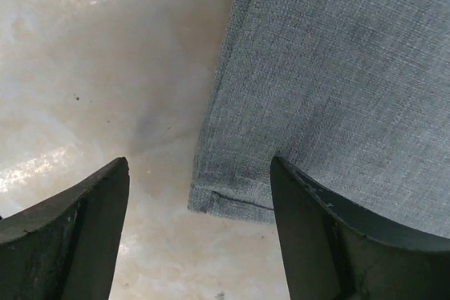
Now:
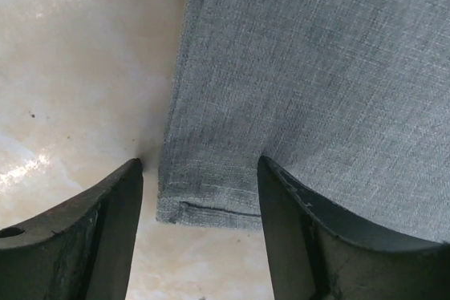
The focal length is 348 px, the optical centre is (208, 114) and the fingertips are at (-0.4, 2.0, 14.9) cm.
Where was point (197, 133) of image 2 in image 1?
[236, 125]
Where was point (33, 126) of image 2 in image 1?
[76, 108]
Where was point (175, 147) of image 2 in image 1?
[213, 137]
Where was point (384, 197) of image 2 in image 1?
[416, 203]
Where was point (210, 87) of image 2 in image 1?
[252, 80]
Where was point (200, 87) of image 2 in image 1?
[242, 80]
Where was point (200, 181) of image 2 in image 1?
[235, 173]
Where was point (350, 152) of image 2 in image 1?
[383, 154]
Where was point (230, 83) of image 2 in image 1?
[271, 78]
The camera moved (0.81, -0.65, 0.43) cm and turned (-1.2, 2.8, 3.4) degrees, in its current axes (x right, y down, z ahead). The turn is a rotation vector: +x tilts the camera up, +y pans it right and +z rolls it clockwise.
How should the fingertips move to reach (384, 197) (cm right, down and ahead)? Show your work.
Match in image 1: (416, 203)
Lens distortion: small
Corrected for the turn = (416, 203) rotated by (1.2, -2.8, -3.4) degrees = (397, 181)
Shift in y = 181 - 197 = -16 px
Pixels from centre = 181 - 114 = 67 px
Depth = (focal length × move down - pixels from centre × move ahead) / shift = (348 × (-0.65) - 67 × 0.43) / (-16) = (-226.2 - 28.81) / (-16) = -255.01 / (-16) = 15.9 cm
Right of the camera = (x - centre x) × depth / focal length = (384 - 208) × 15.9 / 348 = 8.0 cm
Down from the camera = (y - centre y) × depth / focal length = (197 - 114) × 15.9 / 348 = 3.8 cm
From the fingertips = (right, down, depth) - fingertips = (8.0, 3.8, 15.9) - (-0.4, 2.0, 14.9) = (8.4, 1.8, 1.0) cm
Between the fingers? no
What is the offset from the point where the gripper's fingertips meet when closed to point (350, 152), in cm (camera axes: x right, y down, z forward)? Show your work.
Match in image 1: (383, 154)
Lens distortion: small
Corrected for the turn = (383, 154) rotated by (1.2, -2.8, -3.4) degrees = (364, 136)
Shift in y = 136 - 152 = -16 px
Pixels from centre = 136 - 114 = 22 px
Depth = (focal length × move down - pixels from centre × move ahead) / shift = (348 × (-0.65) - 22 × 0.43) / (-16) = (-226.2 - 9.46) / (-16) = -235.66 / (-16) = 14.7 cm
Right of the camera = (x - centre x) × depth / focal length = (350 - 208) × 14.7 / 348 = 6.0 cm
Down from the camera = (y - centre y) × depth / focal length = (152 - 114) × 14.7 / 348 = 1.6 cm
From the fingertips = (right, down, depth) - fingertips = (6.0, 1.6, 14.7) - (-0.4, 2.0, 14.9) = (6.4, -0.4, -0.2) cm
Between the fingers? no
